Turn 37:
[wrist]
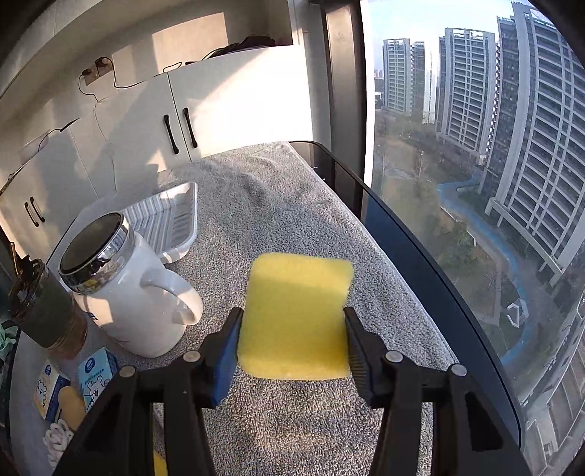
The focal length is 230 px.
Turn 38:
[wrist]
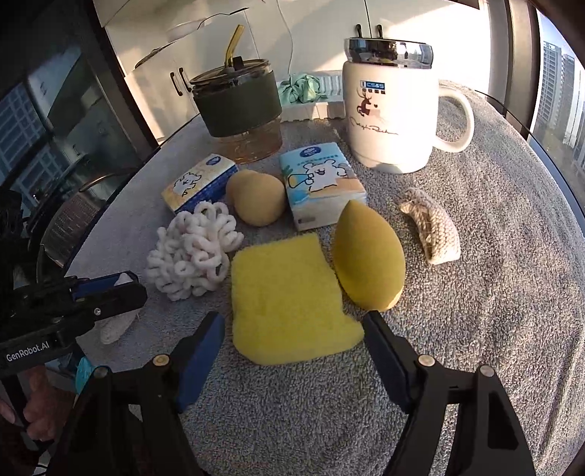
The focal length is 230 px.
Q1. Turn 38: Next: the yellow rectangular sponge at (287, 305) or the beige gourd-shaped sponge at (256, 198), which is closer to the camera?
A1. the yellow rectangular sponge

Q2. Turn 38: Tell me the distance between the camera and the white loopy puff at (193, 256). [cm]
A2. 13.1 centimetres

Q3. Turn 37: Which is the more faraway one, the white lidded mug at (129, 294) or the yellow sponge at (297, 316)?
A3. the white lidded mug

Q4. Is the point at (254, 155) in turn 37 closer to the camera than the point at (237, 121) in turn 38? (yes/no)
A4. no

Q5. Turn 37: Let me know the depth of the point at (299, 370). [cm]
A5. 9.2 centimetres

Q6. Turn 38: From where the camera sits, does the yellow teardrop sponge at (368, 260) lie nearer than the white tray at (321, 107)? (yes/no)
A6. yes

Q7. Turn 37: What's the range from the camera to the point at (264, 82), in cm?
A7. 56.0 centimetres

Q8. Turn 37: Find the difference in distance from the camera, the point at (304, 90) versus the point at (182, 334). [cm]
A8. 41.0 centimetres

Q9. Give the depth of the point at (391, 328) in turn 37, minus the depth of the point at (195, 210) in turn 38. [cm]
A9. 2.5 centimetres

